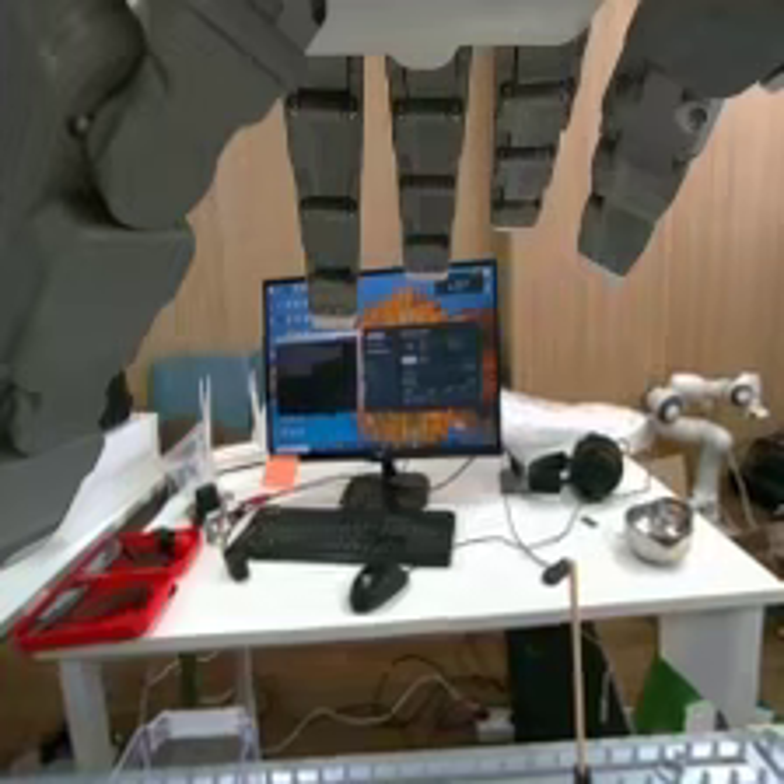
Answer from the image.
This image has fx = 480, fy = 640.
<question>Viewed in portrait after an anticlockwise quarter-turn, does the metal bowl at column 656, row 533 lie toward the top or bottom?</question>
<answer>top</answer>
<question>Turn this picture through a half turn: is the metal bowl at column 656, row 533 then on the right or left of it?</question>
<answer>left</answer>
